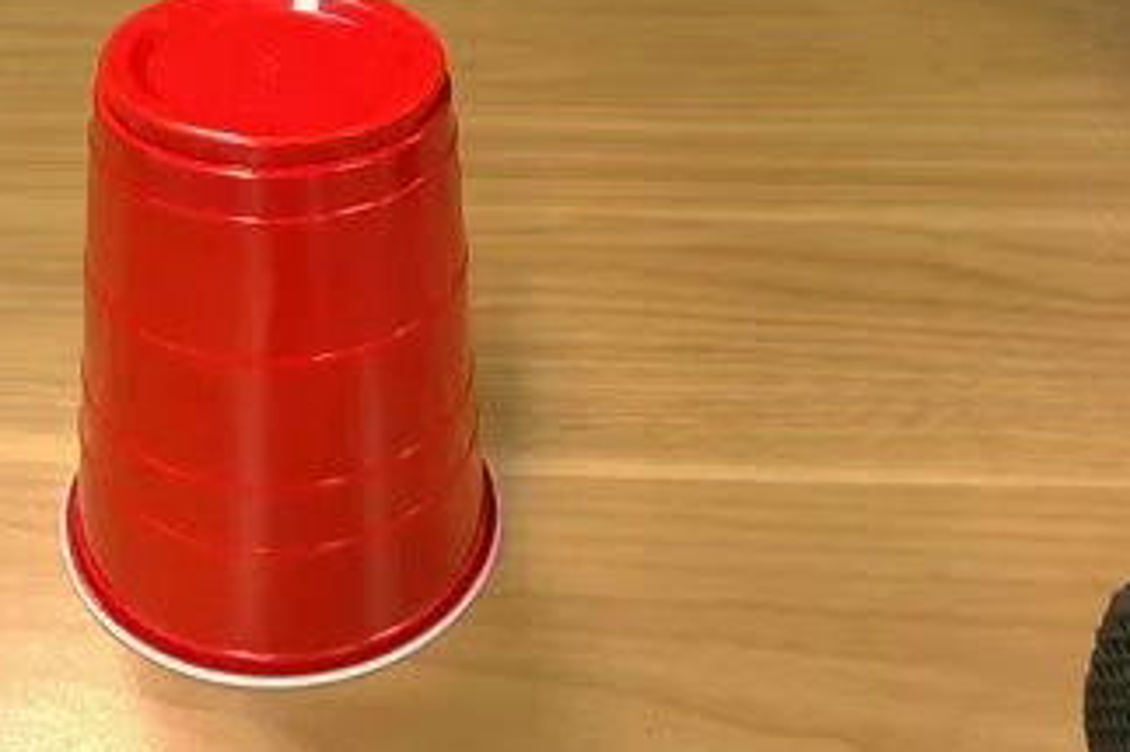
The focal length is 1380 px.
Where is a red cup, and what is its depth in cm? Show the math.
Location: (285, 501)
Edge pixels: (85, 332), (467, 332)
Span in the image = 467 - 85 = 382 px
Physical span ~ 6.9 cm
Depth = focal length * physical span / span in the image = 1380 * 6.9 / 382 = 24.9 cm
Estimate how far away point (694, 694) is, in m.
0.268
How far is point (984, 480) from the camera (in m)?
0.321
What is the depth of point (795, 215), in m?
0.412
